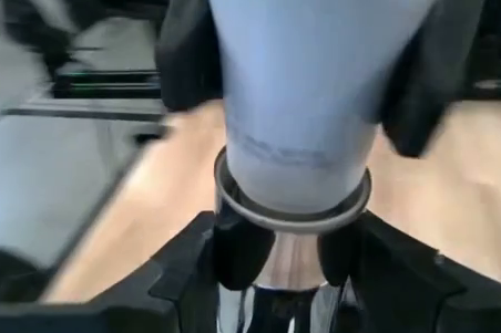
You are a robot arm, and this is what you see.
sideways and up-down gripper shift to the round silver socket at pixel column 276, row 294 - Left 0.003 m and down 0.005 m
